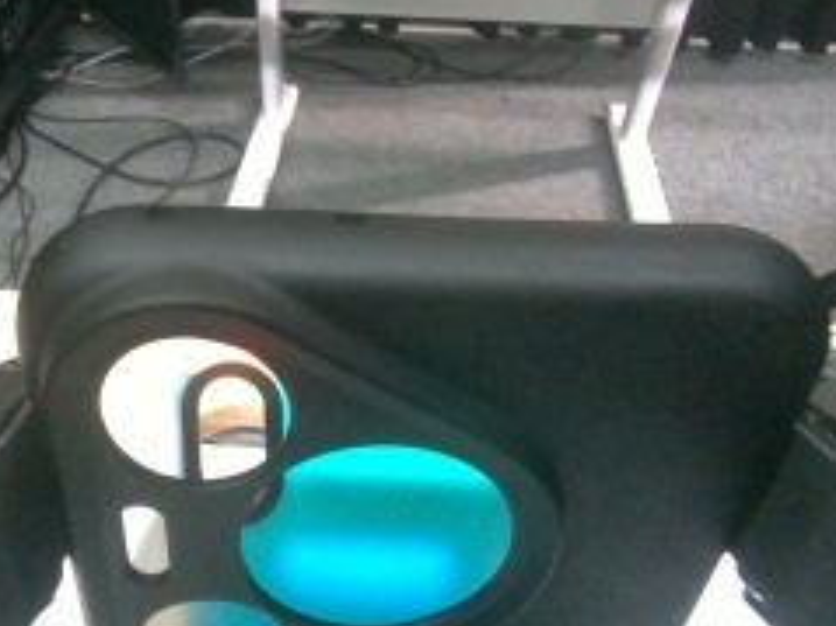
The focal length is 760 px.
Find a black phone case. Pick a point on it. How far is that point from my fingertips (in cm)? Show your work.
Where the fingertips would meet: pixel (373, 391), depth ≈ 11.2 cm
Black phone case: pixel (414, 508), depth ≈ 8.3 cm
Forward = object depth - fingertip depth = 8.3 - 11.2 = -2.9 cm
Right of the fingertips ≈ 0.2 cm
Down from the fingertips ≈ 1.1 cm
Straight-line distance = √(forward² + right² + down²) = √((-2.9)² + 0.2² + 1.1²) = 3.1 cm
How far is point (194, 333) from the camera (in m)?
0.07
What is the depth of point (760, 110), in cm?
169.0
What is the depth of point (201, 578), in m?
0.09
